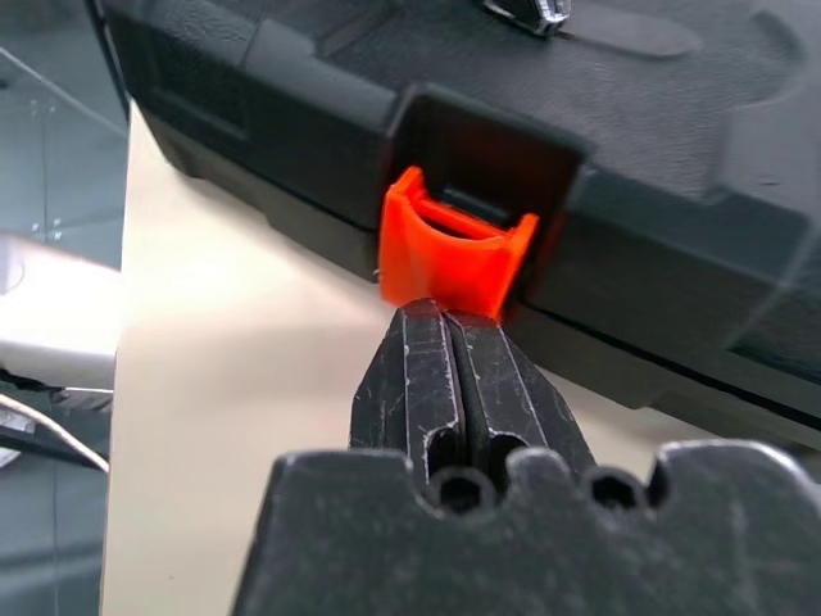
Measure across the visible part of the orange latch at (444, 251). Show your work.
Actual size ≈ 3.0 cm
Opposite edges: (379, 225), (514, 279)
Size in the image = sqrt((514 - 379)^2 + (279 - 225)^2) = 145 px
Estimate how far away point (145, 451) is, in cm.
12.0
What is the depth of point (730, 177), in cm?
9.3
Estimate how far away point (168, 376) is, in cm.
13.2
